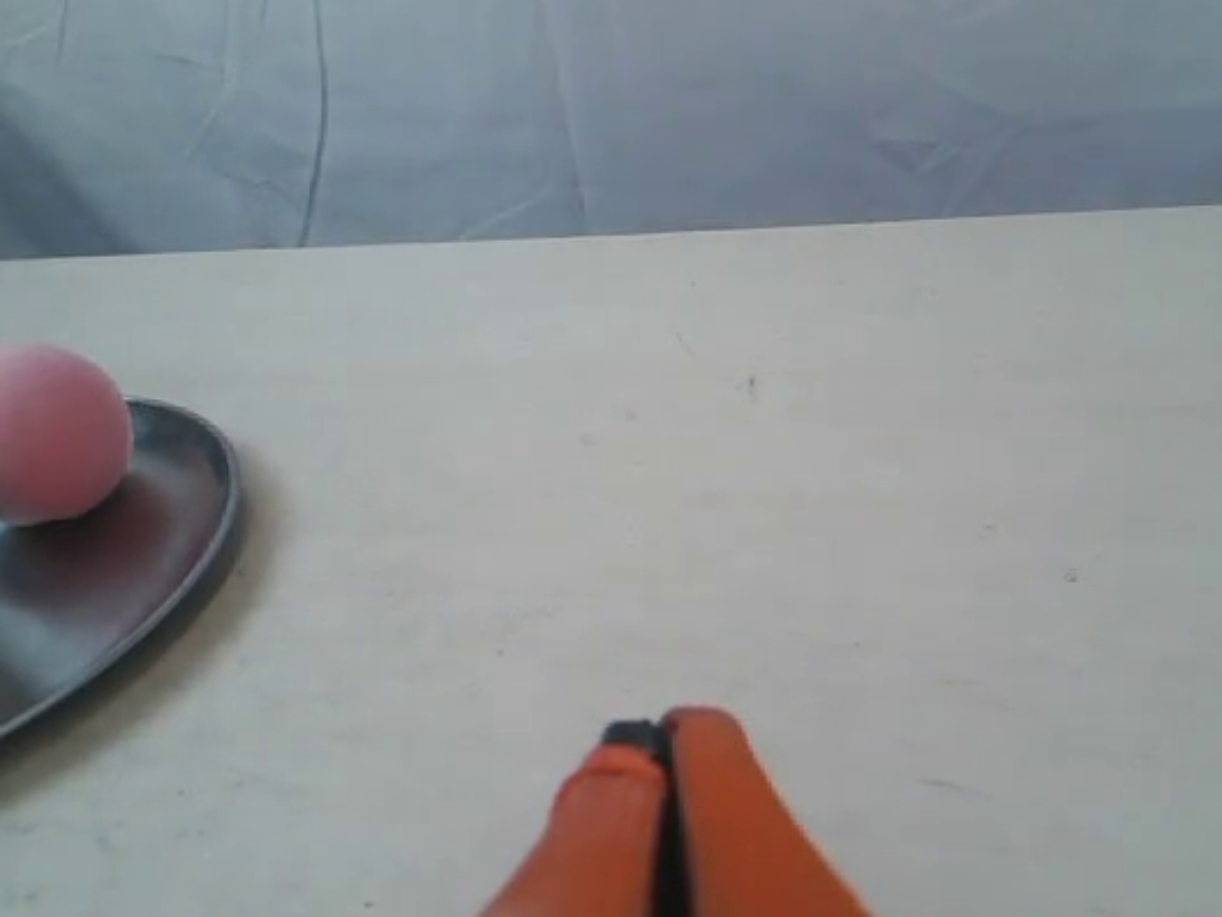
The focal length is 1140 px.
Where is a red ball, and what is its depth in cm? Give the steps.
Pixel: (35, 421)
Endpoints: (36, 345), (36, 520)
Apparent size = 520 − 345 = 175 px
True size ≈ 7.2 cm
Distance = focal length × true size / apparent size = 1140 × 7.2 / 175 = 46.9 cm
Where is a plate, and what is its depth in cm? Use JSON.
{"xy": [65, 594], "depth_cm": 44.1}
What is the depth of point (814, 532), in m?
0.420
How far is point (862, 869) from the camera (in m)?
0.303
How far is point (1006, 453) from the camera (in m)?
0.446
